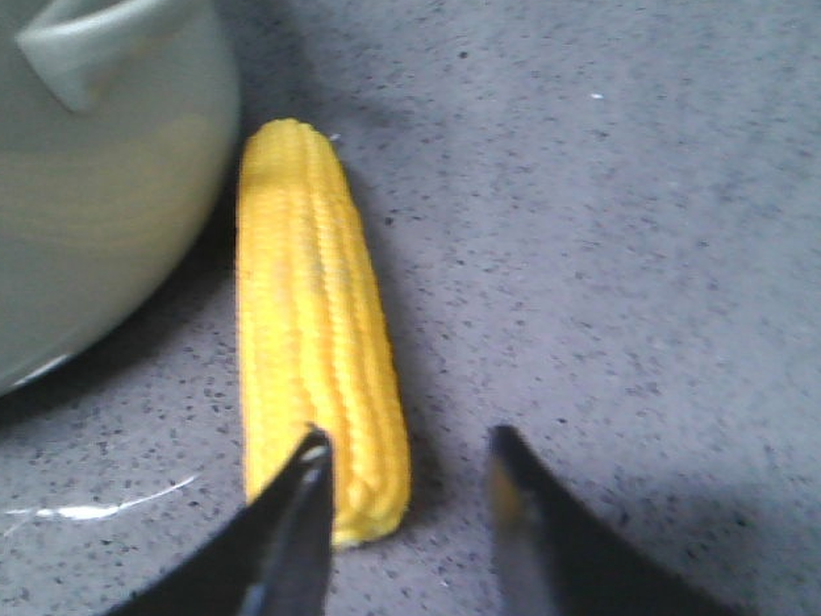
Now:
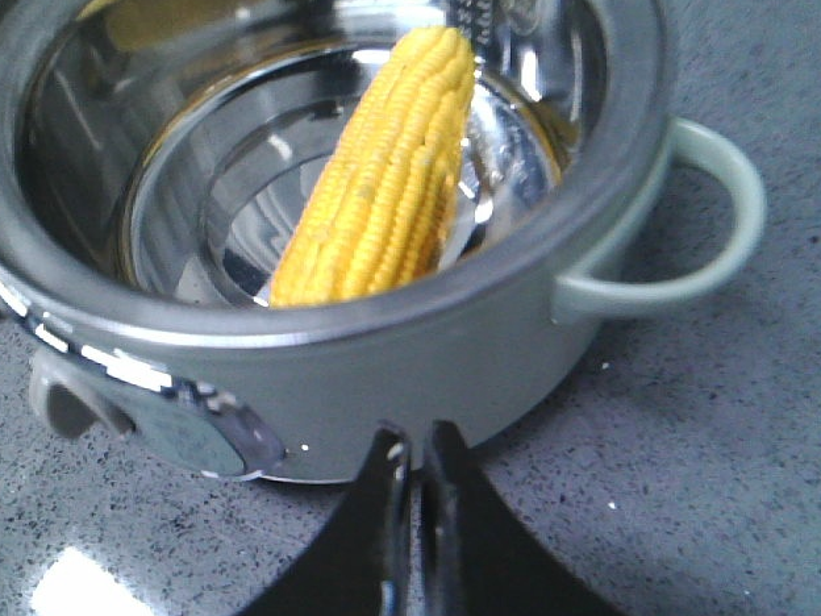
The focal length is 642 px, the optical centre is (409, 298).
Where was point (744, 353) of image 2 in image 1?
[411, 169]
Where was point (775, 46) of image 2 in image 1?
out of view
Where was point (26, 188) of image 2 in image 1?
out of view
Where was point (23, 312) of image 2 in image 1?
out of view
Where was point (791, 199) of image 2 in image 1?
[441, 21]
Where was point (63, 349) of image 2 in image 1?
out of view
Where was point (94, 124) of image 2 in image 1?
out of view
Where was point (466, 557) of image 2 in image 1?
on the gripper
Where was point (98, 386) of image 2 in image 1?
out of view
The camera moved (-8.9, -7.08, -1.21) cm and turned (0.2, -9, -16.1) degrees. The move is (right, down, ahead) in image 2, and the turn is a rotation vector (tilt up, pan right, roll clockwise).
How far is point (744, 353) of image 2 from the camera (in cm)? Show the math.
Match in image 1: (411, 169)
Lens distortion: small
Without the rotation = (411, 169) rotated by (-0.2, 9, 16.1) degrees = (548, 189)
Disparity in x = 548 - 744 = -196 px
Pixels from centre = 548 - 409 = 139 px
Depth = (focal length · move right - pixels from centre · move ahead) / disparity = (642 · (-8.9) - 139 · (-1.21)) / (-196) = (-5713.8 - (-168.19)) / (-196) = -5545.61 / (-196) = 28.3 cm
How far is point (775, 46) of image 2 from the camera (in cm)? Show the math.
Match in image 1: out of view, so can't triangulate
Depth by eye ≈ 38.3 cm
